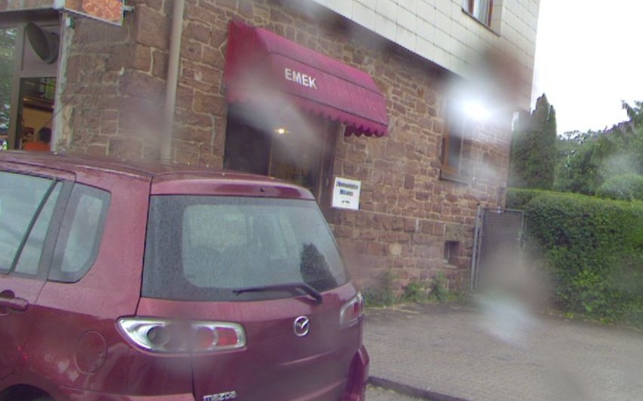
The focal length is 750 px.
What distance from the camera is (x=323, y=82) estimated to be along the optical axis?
907cm

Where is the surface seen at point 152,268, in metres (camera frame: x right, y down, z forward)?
(-0.63, 0.26, 2.99)

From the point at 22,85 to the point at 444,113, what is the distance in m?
6.56

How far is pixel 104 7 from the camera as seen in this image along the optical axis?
7723mm

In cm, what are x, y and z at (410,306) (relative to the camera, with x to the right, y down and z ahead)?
(140, 161, 1160)

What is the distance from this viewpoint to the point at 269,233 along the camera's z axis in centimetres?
415

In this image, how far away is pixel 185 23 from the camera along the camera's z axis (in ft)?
27.4

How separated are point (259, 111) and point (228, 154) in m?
0.74

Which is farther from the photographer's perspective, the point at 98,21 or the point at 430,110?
the point at 430,110

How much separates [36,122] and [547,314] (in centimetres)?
882

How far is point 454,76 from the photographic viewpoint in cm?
1295

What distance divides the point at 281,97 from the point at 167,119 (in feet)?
3.97

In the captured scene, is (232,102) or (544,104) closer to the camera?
(232,102)

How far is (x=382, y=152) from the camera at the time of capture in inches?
452

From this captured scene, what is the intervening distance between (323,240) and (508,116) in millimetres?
12020

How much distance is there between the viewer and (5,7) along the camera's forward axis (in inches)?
366

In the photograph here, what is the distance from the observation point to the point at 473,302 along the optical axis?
1330 cm

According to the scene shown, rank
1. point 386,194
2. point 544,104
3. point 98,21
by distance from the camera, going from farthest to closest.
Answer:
point 544,104 > point 386,194 > point 98,21

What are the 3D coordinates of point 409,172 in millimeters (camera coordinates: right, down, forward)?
(1440, -447, 12096)

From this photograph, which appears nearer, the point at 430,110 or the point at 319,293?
the point at 319,293

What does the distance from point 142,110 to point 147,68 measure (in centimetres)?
42

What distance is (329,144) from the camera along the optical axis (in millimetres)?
10635

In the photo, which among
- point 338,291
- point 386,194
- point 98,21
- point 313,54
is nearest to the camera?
point 338,291
